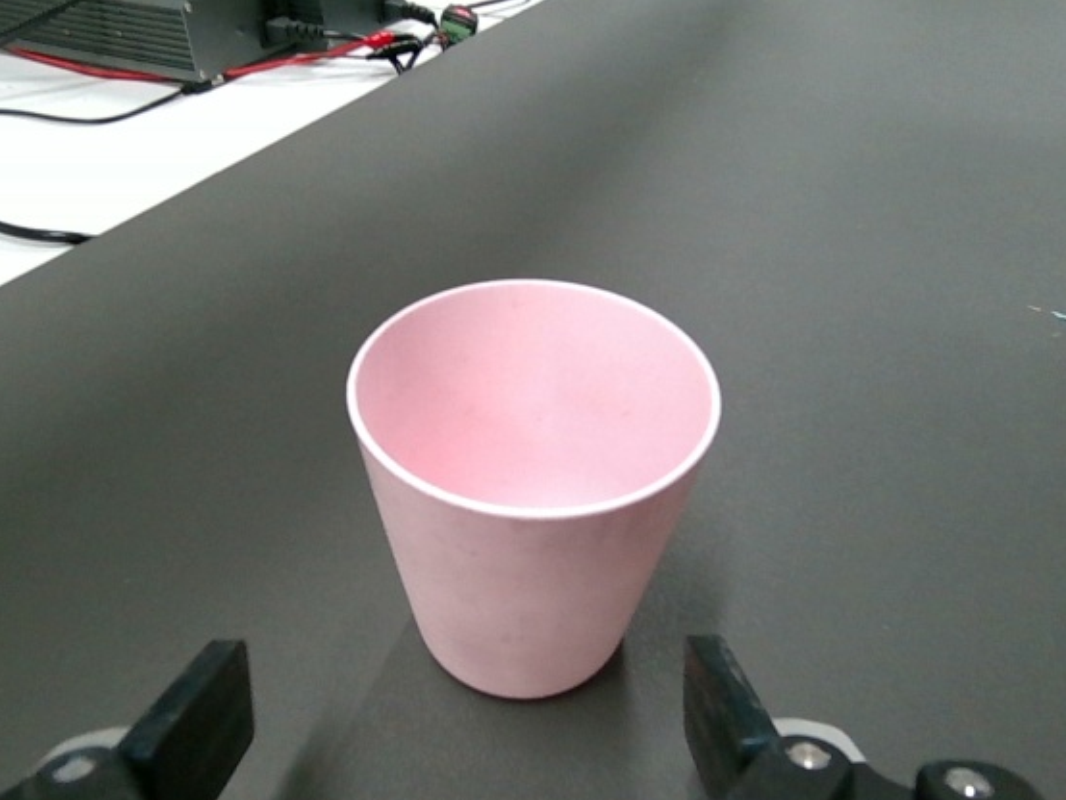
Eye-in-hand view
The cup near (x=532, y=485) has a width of 6.9 cm.
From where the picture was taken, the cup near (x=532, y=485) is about 21.0 cm away.
